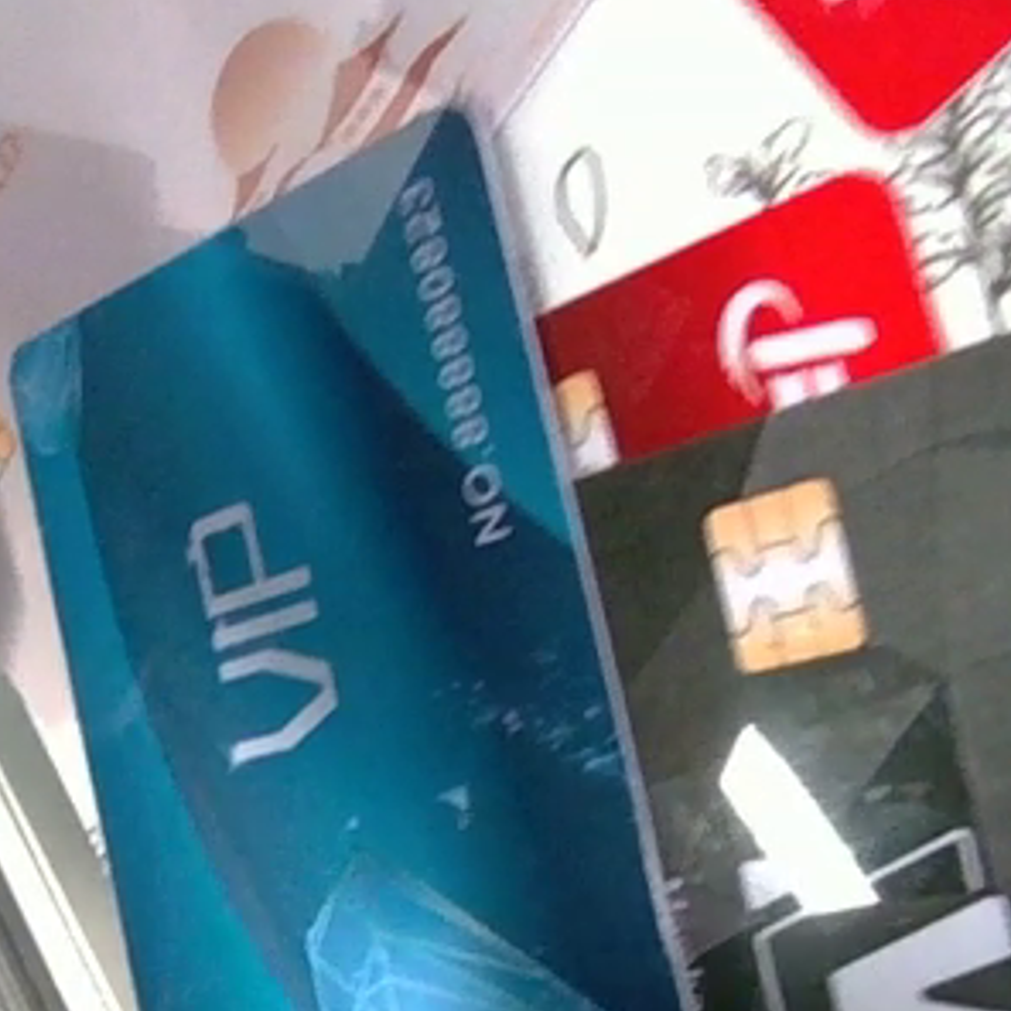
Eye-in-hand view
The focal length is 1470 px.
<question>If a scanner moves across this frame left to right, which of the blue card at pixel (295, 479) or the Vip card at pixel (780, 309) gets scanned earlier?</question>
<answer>The blue card</answer>
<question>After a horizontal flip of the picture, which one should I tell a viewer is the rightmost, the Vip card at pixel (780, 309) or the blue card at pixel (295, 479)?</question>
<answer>The blue card</answer>
